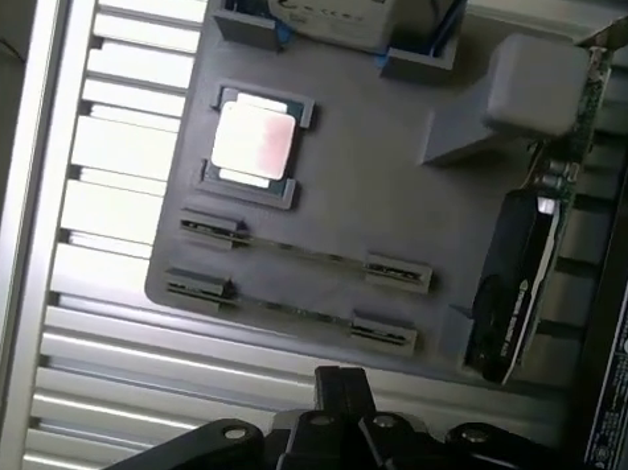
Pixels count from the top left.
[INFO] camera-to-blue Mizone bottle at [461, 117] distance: not in view
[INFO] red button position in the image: red button not visible
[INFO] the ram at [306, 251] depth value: 306 mm
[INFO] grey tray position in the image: [364, 192]
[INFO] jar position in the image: no jar visible
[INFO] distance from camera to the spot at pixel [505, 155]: 307 mm
